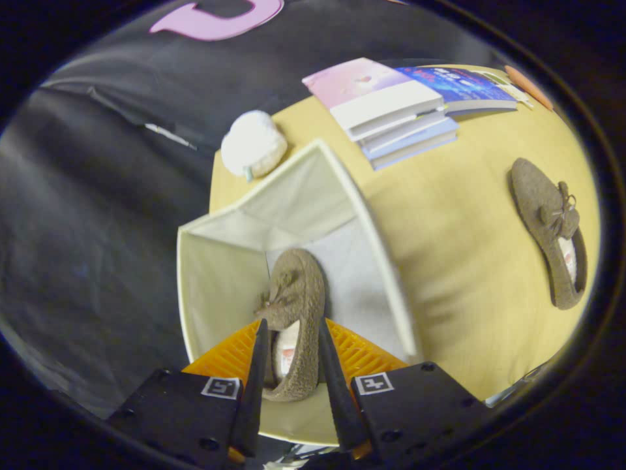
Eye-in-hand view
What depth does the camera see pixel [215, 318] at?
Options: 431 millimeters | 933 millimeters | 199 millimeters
199 millimeters

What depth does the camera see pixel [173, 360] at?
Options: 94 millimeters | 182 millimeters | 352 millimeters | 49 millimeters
352 millimeters

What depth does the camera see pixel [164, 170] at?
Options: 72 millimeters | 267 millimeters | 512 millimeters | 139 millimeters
512 millimeters

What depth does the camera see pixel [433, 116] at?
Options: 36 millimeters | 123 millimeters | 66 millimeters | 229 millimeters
229 millimeters

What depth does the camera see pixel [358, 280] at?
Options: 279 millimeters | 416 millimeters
279 millimeters

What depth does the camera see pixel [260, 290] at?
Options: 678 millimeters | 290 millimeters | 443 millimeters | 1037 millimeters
290 millimeters

